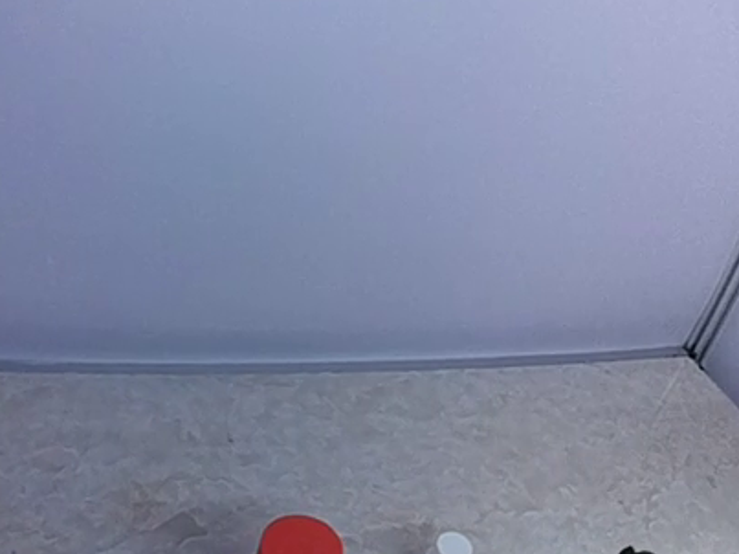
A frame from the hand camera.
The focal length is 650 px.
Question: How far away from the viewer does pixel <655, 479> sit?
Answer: 65.8 cm

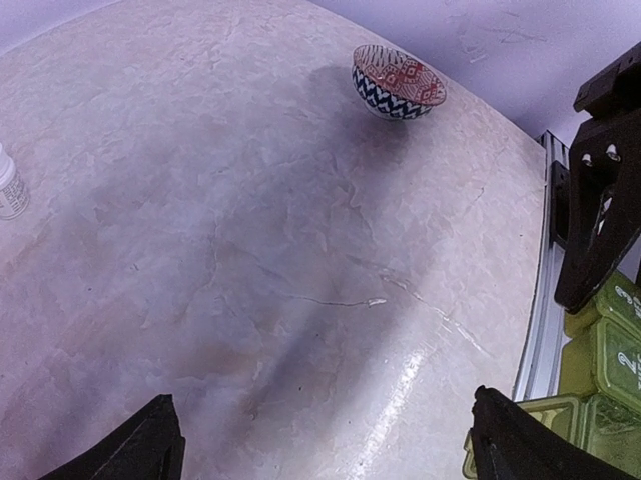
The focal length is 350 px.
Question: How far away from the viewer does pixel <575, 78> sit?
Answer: 47.3 cm

